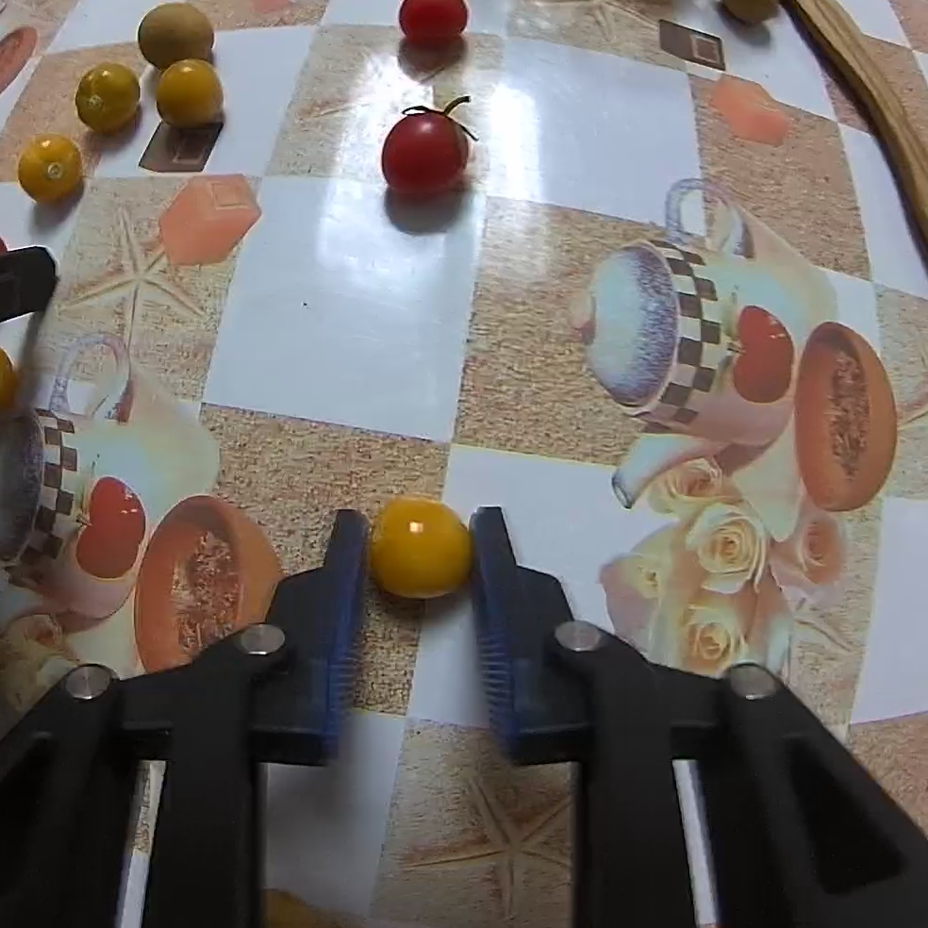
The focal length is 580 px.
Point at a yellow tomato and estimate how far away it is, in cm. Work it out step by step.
Pixel: (421, 545)
Edge pixels: (420, 498), (420, 598)
Apparent size = 598 - 498 = 100 px
Real size: about 2.1 cm
Depth = focal length * real size / apparent size = 580 * 2.1 / 100 = 12.2 cm
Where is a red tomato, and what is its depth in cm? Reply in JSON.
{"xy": [431, 17], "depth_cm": 15.2}
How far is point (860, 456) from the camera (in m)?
0.126
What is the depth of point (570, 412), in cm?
13.5
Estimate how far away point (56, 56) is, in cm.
18.1
